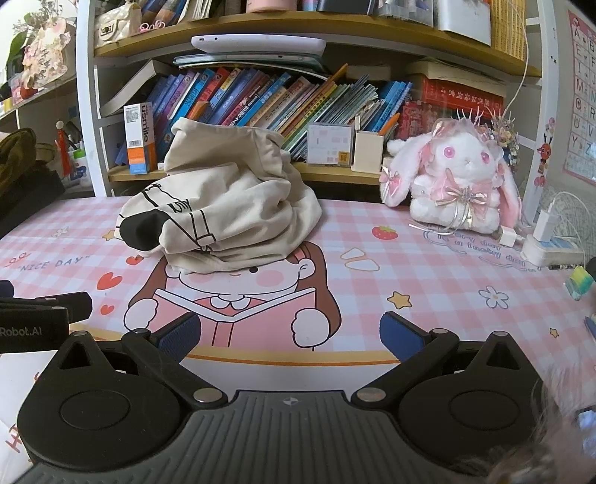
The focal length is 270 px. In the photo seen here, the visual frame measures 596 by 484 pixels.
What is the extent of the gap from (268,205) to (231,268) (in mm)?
78

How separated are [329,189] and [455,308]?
32.4 centimetres

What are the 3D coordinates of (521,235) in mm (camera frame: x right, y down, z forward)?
(375, -21, 330)

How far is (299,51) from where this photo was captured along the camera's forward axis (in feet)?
1.16

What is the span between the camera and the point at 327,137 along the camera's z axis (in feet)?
1.54

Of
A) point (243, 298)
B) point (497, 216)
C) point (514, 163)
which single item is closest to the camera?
point (243, 298)

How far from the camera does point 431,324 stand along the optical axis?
0.22 m

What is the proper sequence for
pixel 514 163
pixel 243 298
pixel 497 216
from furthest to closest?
pixel 514 163
pixel 497 216
pixel 243 298

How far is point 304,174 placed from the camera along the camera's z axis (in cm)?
46.9

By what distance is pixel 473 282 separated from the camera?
27.0cm

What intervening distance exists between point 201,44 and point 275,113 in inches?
7.74

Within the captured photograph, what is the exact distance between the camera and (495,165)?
314 millimetres

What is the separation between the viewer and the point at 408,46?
0.39 m

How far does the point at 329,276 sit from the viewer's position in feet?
0.93

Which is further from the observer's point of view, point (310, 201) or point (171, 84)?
point (171, 84)

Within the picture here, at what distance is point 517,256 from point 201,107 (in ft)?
1.99

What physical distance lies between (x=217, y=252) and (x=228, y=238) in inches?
0.94

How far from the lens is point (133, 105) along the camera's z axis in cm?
40.9

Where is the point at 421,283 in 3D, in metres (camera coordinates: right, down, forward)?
(0.144, 0.037, 0.273)

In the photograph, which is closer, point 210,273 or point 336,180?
point 210,273

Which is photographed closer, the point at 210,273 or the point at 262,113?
the point at 210,273

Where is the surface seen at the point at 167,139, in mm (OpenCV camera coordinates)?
(-250, -227, 510)

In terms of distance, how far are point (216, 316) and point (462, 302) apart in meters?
0.24
